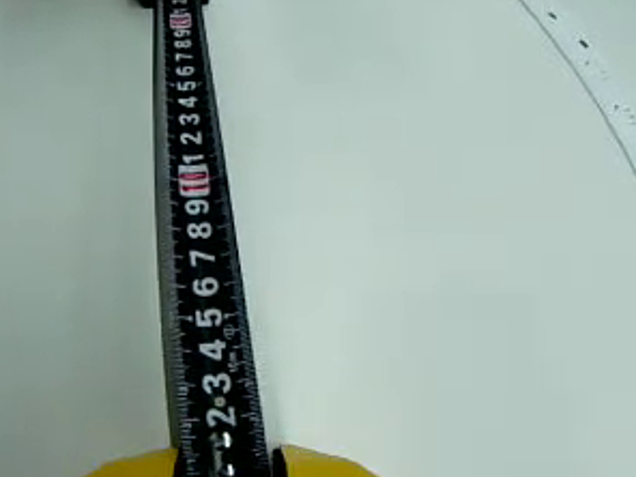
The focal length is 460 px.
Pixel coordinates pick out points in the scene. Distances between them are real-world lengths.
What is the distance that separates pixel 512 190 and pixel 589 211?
0.172ft

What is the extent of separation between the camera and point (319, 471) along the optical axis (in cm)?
9.1

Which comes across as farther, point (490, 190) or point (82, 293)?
point (490, 190)

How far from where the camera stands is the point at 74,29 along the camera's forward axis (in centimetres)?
19.5

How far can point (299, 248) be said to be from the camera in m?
0.16

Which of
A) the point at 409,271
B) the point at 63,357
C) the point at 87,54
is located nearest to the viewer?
the point at 63,357

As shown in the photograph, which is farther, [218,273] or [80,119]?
[80,119]

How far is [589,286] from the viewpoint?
18.4 cm

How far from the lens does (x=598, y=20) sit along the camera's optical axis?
0.34 meters

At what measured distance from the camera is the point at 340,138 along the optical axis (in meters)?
0.19

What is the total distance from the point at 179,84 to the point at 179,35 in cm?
3.5

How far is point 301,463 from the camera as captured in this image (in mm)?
95

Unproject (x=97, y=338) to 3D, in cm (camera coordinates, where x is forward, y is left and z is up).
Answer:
(13.1, 6.9, -3.3)

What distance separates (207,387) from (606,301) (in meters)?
0.18

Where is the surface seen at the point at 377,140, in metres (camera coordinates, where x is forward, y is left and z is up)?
(0.193, -0.026, 0.042)

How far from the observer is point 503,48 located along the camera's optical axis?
0.26 metres

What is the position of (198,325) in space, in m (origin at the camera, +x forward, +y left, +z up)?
(0.130, 0.035, -0.026)

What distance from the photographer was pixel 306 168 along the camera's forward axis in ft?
0.59

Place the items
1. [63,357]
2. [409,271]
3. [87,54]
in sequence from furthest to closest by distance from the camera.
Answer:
1. [87,54]
2. [409,271]
3. [63,357]

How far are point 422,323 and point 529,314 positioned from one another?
5.1 cm

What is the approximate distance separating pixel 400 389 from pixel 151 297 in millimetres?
89

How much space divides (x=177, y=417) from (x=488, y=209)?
14.9 centimetres
